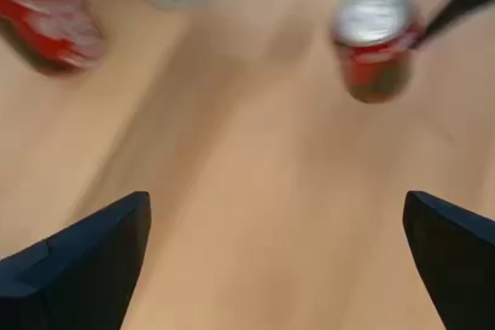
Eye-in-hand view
I need to move sideways to line up with the held can located at (374, 27), and the move is 8.7 cm right.
According to the wrist camera, the held can located at (374, 27) sits relative to the claw's center line at 3.6 cm up.
From the lens, the held can located at (374, 27) is about 27.7 cm away.
